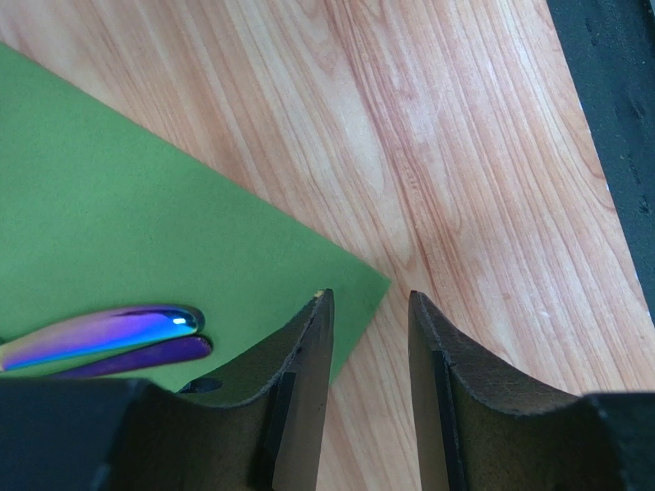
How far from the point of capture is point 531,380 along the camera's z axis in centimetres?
7.6

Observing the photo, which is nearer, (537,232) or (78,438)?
(78,438)

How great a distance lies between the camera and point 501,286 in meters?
0.156

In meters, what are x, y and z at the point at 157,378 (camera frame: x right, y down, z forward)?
(-0.071, 0.056, 0.194)

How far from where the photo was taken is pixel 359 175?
0.536 feet

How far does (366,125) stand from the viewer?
0.526 feet

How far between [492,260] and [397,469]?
93mm

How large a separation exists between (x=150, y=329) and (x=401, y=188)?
0.113 meters

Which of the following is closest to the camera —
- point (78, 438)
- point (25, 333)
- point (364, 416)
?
point (78, 438)

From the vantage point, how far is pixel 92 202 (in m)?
0.190

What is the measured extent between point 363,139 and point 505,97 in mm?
52

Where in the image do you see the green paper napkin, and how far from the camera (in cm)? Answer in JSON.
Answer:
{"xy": [84, 204], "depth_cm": 19.0}

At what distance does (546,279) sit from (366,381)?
79 millimetres

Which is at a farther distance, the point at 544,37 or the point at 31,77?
the point at 31,77

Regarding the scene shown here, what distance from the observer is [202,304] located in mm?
184

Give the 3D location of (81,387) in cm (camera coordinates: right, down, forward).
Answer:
(-1.9, 1.1, 3.6)

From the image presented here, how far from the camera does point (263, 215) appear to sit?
0.173 m

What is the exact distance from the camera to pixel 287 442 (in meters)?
0.066
